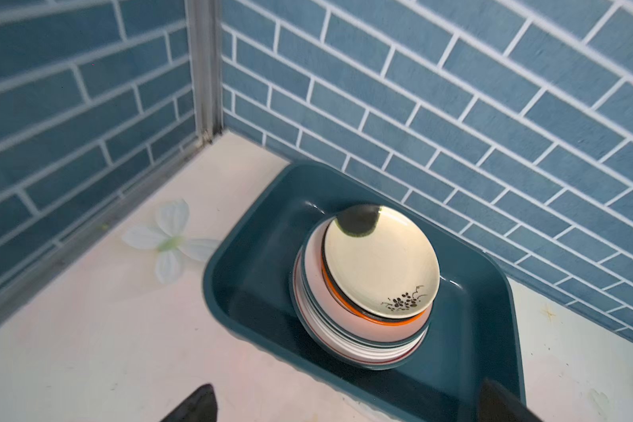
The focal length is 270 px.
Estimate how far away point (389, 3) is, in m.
0.314
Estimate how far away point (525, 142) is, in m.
0.373
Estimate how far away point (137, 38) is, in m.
0.312
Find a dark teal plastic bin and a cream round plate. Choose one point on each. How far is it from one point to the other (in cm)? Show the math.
Dark teal plastic bin: at (426, 392), depth ≈ 32.6 cm
Cream round plate: at (381, 259), depth ≈ 35.8 cm
Difference across the image ≈ 15.7 cm
Depth difference = 35.8 - 32.6 = 3.2 cm
Straight-line distance = √(difference across the image² + depth difference²) = √(15.7² + 3.2²) = 16.0 cm
